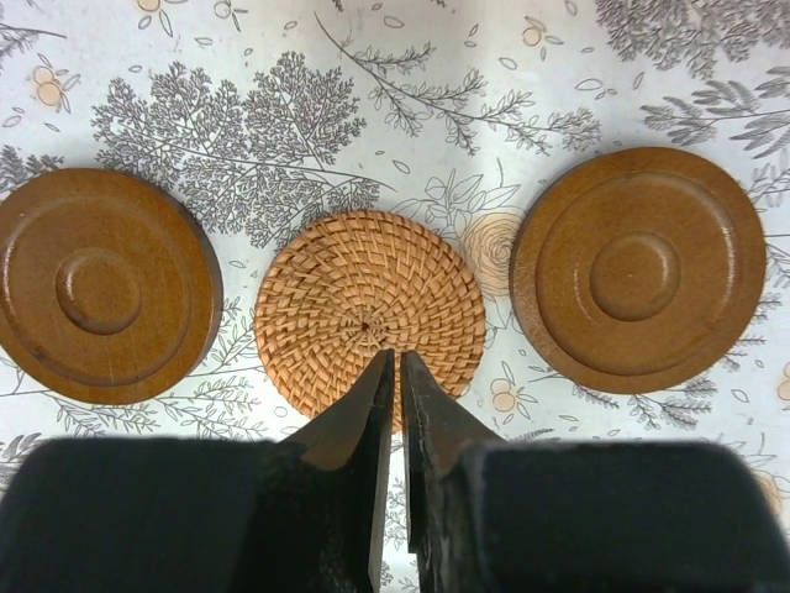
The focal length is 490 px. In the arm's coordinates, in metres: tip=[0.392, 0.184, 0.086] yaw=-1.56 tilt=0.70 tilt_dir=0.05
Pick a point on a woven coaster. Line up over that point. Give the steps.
Woven coaster: pixel (368, 283)
Going straight down, the gripper lands at: (403, 314)
Gap right in the picture ≈ -0.016 m
Gap up in the picture ≈ 0.014 m
Picture right, in the arm's axes = (cos(yaw), sin(yaw)) = (cos(-1.56), sin(-1.56)) = (0.011, -1.000)
Picture up, in the arm's axes = (-sin(yaw), cos(yaw)) = (1.000, 0.011)
Move = gap right · picture right + gap up · picture up = -0.016 · (0.011, -1.000) + 0.014 · (1.000, 0.011) = (0.014, 0.016) m
New position = tip + move = (0.392, 0.184) + (0.014, 0.016) = (0.406, 0.200) m
Distance to move = √(0.014² + 0.016²) = 0.021 m
Lined up already (within 0.02 m)? 0.021 ≥ 0.02, so no
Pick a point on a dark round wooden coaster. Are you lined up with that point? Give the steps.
Dark round wooden coaster: pixel (637, 260)
Going straight down, the gripper lands at: (403, 314)
Gap right in the picture ≈ 0.103 m
Gap up in the picture ≈ 0.025 m
Picture right, in the arm's axes = (cos(yaw), sin(yaw)) = (cos(-1.56), sin(-1.56)) = (0.011, -1.000)
Picture up, in the arm's axes = (-sin(yaw), cos(yaw)) = (1.000, 0.011)
Move = gap right · picture right + gap up · picture up = 0.103 · (0.011, -1.000) + 0.025 · (1.000, 0.011) = (0.026, -0.103) m
New position = tip + move = (0.392, 0.184) + (0.026, -0.103) = (0.418, 0.081) m
Distance to move = √(0.026² + (-0.103)²) = 0.106 m
Lined up (within 0.02 m)? 0.106 ≥ 0.02, so no
